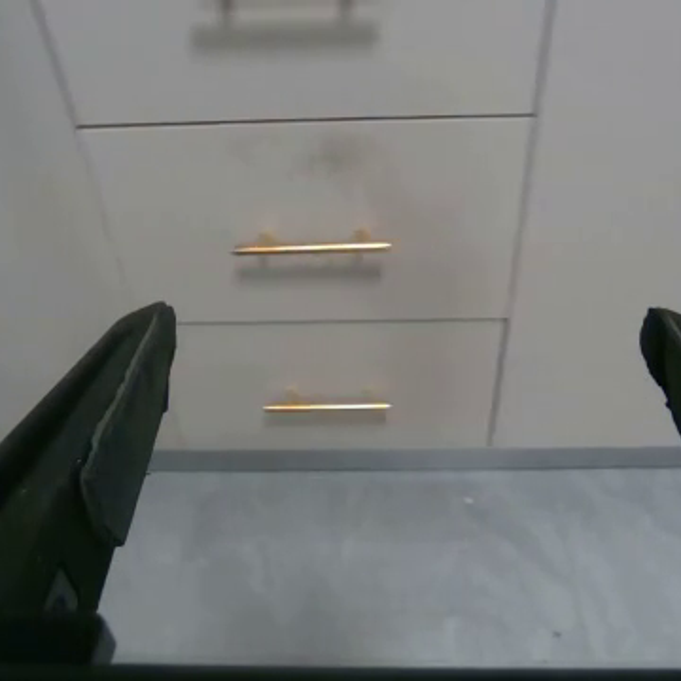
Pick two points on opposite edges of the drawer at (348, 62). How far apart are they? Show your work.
True size ≈ 40.9 cm
Edges: (59, 62), (536, 62)
Size in pixels = 536 − 59 = 477 px
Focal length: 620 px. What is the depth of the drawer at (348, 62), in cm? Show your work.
Distance = focal length × true size / size in pixels = 620 × 40.9 / 477 = 53.2 cm
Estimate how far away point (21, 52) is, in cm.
52.1
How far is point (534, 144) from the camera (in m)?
0.578
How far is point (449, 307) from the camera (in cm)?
70.7
